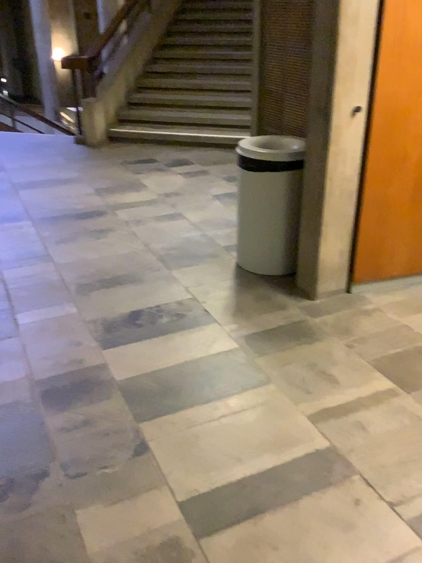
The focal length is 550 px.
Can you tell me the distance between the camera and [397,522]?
5.57 ft

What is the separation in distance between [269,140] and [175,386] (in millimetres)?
1742

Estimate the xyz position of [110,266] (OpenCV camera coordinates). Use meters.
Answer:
(-0.62, -0.10, 3.42)

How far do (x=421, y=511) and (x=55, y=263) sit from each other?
2.52 meters

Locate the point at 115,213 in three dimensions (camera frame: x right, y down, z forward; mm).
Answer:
(-735, -523, 4284)

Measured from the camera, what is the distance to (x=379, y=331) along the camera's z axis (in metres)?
2.72

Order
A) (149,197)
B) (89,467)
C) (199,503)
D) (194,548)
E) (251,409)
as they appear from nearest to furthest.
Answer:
(194,548), (199,503), (89,467), (251,409), (149,197)

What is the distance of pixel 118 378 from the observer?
2.38m

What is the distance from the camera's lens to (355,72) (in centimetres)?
250

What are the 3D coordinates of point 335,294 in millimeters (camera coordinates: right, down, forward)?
(676, 72, 3002)

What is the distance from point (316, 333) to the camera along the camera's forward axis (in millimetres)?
2698

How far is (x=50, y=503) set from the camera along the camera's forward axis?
1.78 metres

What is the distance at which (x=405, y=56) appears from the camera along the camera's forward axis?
99.3 inches

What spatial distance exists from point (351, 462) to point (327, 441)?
0.12 m

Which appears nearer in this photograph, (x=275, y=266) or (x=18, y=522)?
(x=18, y=522)

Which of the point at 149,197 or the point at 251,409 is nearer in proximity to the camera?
the point at 251,409

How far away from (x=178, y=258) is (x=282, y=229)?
0.74 m

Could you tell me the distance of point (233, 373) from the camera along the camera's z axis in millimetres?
2416

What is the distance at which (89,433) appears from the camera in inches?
81.5

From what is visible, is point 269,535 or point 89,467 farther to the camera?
point 89,467

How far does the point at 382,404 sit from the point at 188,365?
84cm

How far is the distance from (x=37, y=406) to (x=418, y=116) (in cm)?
219

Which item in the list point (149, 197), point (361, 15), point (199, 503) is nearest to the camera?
point (199, 503)
